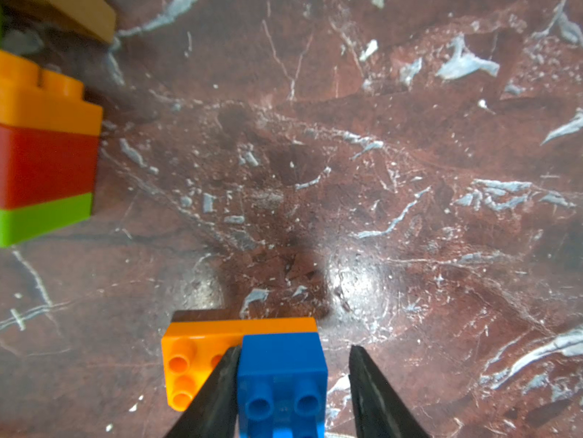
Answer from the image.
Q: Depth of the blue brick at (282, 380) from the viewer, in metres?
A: The blue brick at (282, 380) sits about 0.083 m away.
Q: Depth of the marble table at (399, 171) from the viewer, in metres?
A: The marble table at (399, 171) sits about 0.102 m away.
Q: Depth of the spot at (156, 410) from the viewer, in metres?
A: The spot at (156, 410) sits about 0.117 m away.
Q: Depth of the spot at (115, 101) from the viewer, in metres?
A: The spot at (115, 101) sits about 0.087 m away.
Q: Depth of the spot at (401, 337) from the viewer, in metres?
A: The spot at (401, 337) sits about 0.121 m away.
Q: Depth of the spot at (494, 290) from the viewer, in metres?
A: The spot at (494, 290) sits about 0.121 m away.
